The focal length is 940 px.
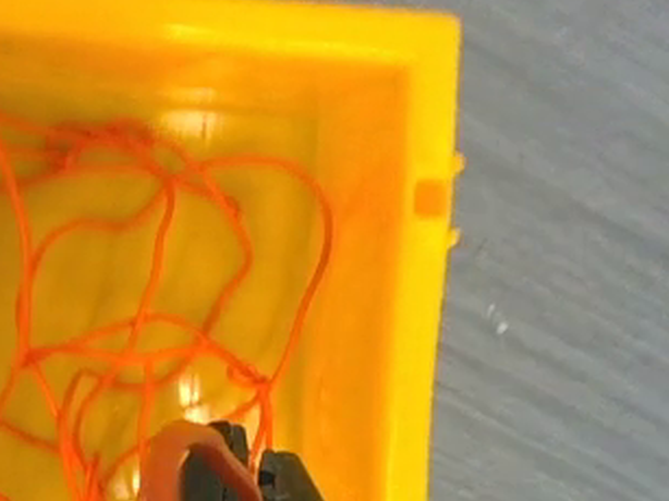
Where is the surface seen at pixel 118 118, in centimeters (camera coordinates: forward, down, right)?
(23.8, -3.3, -5.5)

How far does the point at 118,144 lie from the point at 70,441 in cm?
7.8

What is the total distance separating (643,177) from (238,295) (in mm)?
125

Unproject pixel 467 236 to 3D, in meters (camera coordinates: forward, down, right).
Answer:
(0.270, -0.003, 0.037)

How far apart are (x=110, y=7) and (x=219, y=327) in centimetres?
10.1

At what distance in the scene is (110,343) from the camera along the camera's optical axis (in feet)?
0.793

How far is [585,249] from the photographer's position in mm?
280

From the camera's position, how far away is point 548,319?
0.909ft

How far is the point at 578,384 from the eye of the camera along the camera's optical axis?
11.01 inches

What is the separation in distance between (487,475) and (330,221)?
0.313ft

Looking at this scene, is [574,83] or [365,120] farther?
[574,83]

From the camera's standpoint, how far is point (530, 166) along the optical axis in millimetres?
275

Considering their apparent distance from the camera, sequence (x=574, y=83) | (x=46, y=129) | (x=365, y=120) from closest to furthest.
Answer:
(x=365, y=120), (x=46, y=129), (x=574, y=83)

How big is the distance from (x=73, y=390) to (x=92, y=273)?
1.23 inches

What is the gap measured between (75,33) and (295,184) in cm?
9.2

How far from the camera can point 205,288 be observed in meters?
0.248

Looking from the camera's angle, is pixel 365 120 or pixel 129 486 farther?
pixel 129 486

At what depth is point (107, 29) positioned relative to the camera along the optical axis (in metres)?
0.170

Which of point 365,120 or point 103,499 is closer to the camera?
point 365,120

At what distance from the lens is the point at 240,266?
249mm

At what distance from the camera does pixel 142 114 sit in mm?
237

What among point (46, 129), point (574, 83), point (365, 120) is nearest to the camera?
point (365, 120)

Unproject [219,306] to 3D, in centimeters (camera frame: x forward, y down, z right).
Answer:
(24.7, 1.5, -3.1)
